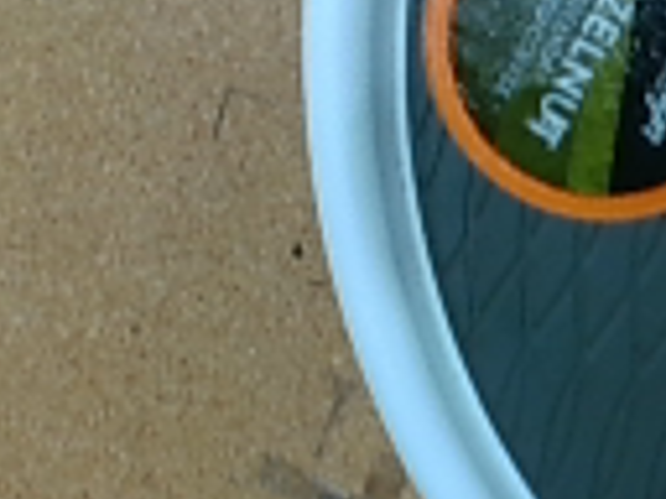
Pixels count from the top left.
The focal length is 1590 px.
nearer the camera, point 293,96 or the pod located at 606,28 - the pod located at 606,28
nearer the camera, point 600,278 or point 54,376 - point 600,278
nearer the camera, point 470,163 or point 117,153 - point 470,163
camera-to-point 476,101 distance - 0.226 m
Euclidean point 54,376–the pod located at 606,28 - 0.324 m
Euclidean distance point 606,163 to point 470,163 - 0.054 m
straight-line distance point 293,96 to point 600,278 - 0.205 m
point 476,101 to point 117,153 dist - 0.271 m
